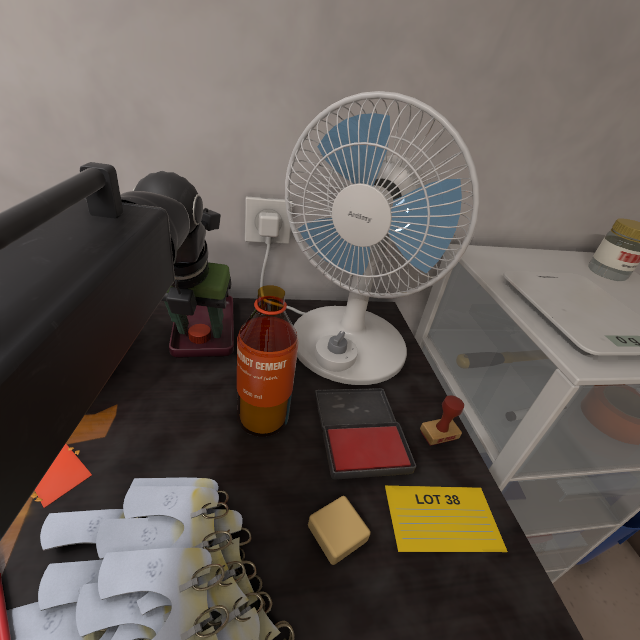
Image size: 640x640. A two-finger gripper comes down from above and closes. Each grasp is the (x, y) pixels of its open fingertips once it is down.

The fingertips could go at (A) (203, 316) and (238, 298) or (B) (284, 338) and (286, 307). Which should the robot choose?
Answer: B

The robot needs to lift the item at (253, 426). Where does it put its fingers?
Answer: [[233, 314], [304, 322]]

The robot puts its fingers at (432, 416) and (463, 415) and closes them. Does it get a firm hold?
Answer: Yes

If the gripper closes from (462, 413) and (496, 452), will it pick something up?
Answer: No

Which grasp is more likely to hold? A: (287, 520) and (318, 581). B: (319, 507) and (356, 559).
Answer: B

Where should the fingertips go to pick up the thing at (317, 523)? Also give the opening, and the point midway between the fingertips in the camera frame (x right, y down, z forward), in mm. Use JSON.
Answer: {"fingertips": [[310, 550], [363, 514]], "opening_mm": 74, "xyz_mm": [20, 232, 418]}

